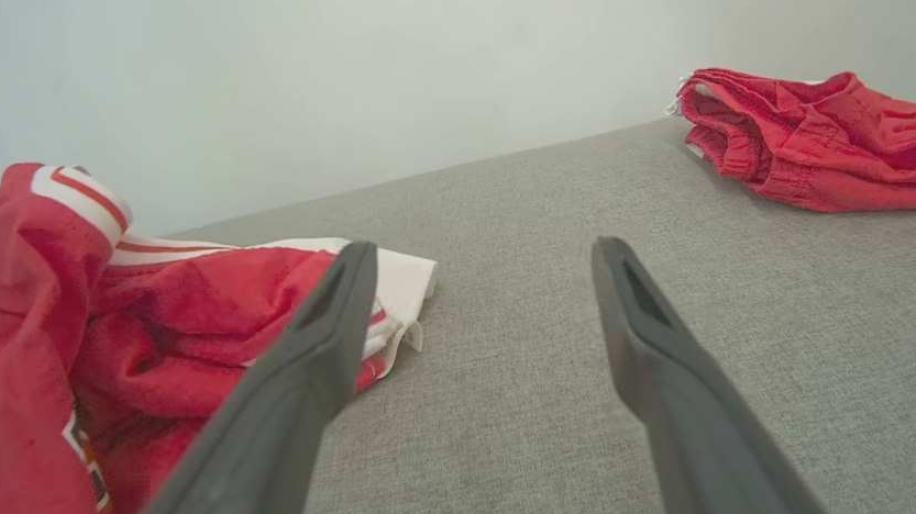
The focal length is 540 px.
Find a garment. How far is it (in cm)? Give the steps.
Position in the image: (837, 148)
Edge pixels: (865, 209), (869, 89)
Span in pixels = sqrt((869 - 865)**2 + (209 - 89)**2) = 120 px
Real span ~ 6.1 cm
Distance from the camera = focal length * real span / span in pixels = 540 * 6.1 / 120 = 27.4 cm
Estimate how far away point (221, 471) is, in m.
0.062
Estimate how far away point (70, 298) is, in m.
0.183
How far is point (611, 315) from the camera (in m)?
0.096
